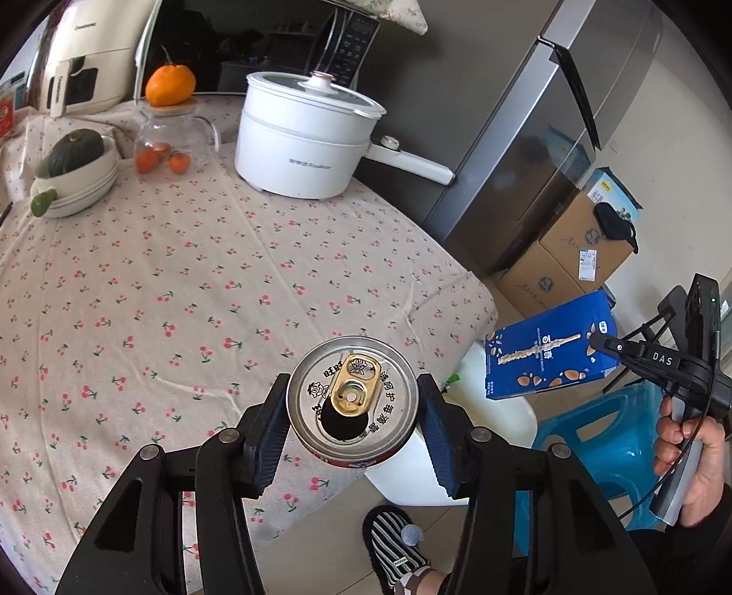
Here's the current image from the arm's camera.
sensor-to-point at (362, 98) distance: 419 millimeters
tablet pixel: Not visible
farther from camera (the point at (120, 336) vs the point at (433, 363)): The point at (433, 363)
